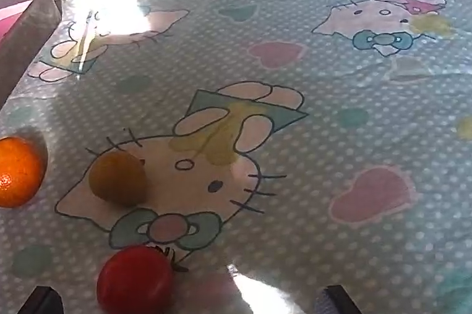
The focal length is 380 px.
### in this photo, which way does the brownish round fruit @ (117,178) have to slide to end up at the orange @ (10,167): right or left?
Left.

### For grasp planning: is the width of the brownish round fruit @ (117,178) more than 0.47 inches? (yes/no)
Yes.

